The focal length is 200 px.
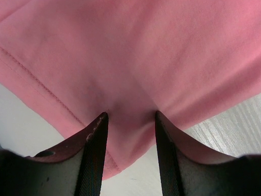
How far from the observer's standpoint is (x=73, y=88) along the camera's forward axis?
14.3 centimetres

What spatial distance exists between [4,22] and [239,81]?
156 millimetres

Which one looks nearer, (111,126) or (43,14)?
(43,14)

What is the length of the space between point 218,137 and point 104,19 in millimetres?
124

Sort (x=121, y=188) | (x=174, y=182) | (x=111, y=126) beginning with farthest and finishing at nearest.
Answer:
(x=121, y=188), (x=111, y=126), (x=174, y=182)

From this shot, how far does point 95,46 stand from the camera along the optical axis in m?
0.13

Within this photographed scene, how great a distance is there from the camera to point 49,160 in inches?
2.41

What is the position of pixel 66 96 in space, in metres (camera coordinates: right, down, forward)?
(-0.047, -0.001, 0.146)

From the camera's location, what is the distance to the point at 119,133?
6.28 inches

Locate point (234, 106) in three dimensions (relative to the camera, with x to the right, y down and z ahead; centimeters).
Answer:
(7.6, 0.6, 14.4)

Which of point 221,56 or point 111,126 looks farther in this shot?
point 111,126

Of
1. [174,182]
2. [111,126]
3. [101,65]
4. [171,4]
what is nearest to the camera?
[174,182]

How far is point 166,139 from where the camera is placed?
99mm

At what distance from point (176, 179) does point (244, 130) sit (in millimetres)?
107

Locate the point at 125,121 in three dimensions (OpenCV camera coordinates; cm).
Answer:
(-0.4, 1.8, 15.4)

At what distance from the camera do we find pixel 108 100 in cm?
14.7

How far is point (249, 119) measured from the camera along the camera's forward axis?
0.488ft

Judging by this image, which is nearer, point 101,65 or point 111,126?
point 101,65

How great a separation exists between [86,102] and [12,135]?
0.262 feet

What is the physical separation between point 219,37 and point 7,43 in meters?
0.13

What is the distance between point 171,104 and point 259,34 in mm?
69

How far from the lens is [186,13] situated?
112mm

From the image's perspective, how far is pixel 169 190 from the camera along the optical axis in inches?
3.63
